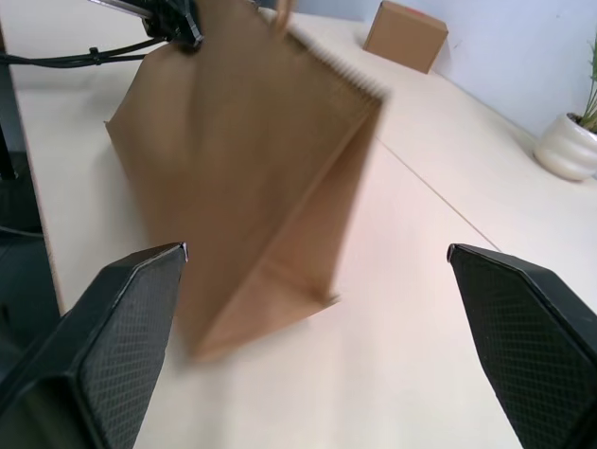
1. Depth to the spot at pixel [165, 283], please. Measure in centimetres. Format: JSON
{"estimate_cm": 8}
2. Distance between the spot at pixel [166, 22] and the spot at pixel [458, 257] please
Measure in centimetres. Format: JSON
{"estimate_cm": 24}
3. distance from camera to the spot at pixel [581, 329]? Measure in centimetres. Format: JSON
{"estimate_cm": 6}
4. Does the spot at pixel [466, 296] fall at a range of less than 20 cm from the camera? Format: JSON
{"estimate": true}
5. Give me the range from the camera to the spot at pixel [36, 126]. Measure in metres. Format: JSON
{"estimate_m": 0.30}
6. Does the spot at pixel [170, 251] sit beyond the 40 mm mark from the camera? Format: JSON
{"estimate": true}
